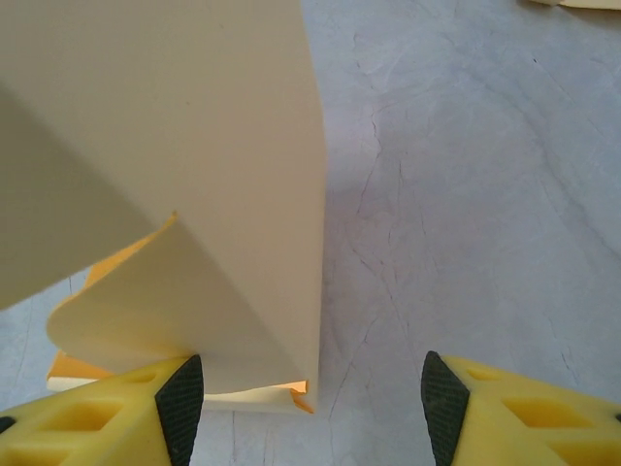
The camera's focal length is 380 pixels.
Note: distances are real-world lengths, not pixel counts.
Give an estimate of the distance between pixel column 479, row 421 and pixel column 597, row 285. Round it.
22 cm
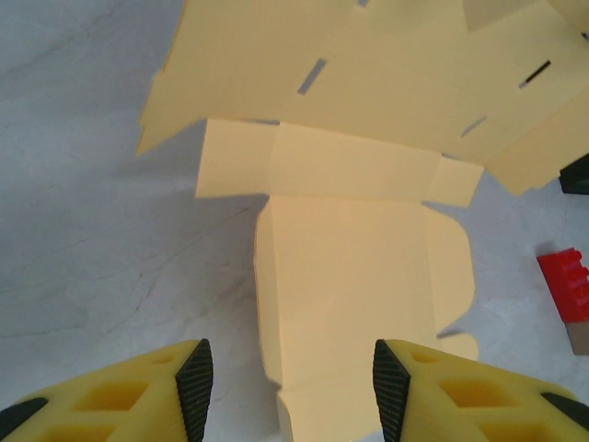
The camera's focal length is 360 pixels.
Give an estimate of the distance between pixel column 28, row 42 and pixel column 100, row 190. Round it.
10 cm
